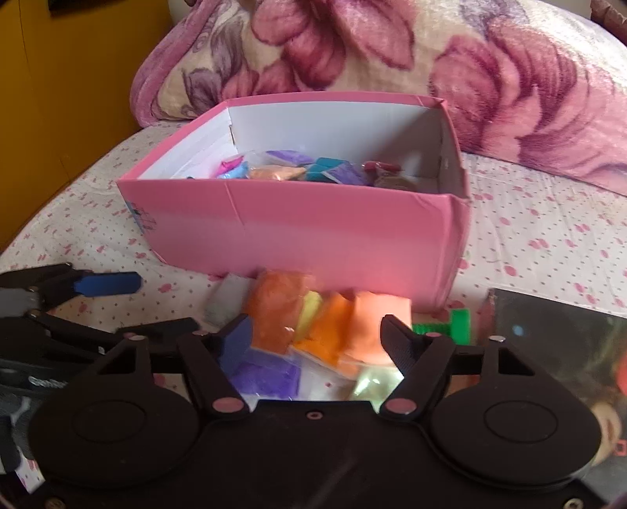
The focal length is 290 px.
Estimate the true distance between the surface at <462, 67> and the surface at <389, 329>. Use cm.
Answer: 37.1 centimetres
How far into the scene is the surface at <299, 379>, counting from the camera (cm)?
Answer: 17.8 centimetres
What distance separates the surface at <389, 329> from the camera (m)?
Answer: 0.119 metres
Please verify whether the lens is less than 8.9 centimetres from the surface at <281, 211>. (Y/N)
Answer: N
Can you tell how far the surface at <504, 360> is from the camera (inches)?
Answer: 2.8 inches
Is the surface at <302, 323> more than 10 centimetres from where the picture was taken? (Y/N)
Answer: Y
